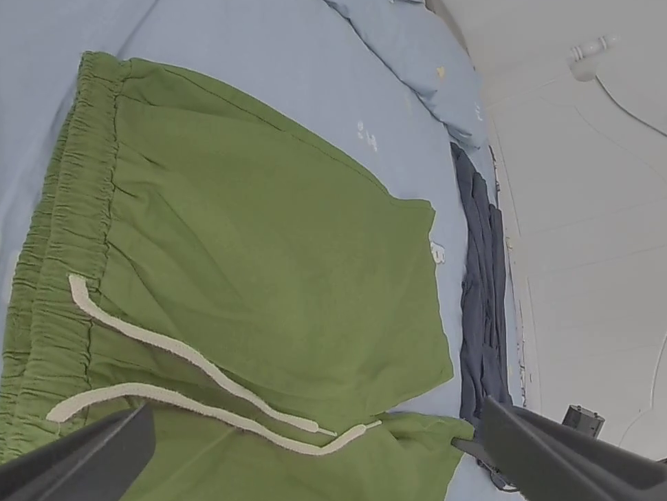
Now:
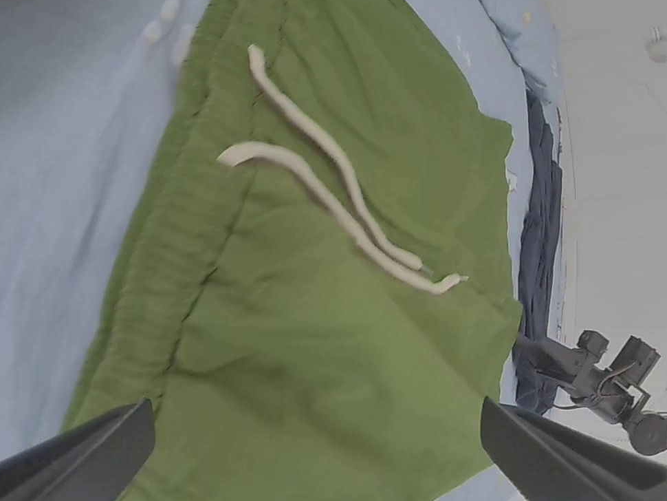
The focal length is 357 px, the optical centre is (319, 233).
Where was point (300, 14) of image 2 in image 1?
[128, 212]
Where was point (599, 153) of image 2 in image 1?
[537, 185]
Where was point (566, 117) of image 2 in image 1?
[500, 153]
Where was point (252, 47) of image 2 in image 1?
[72, 277]
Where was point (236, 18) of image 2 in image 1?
[51, 250]
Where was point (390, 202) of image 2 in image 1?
[267, 373]
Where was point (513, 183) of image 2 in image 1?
[440, 255]
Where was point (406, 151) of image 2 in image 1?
[279, 313]
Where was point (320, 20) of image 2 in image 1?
[153, 211]
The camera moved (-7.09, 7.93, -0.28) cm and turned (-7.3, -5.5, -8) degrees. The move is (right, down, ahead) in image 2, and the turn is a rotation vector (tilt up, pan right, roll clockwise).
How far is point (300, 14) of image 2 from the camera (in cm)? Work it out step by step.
In image 1: (128, 212)
Lens distortion: too large to triangulate
Depth ≈ 18.7 cm
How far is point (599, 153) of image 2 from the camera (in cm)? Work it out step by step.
In image 1: (537, 185)
Lens distortion: too large to triangulate
Depth ≈ 92.9 cm
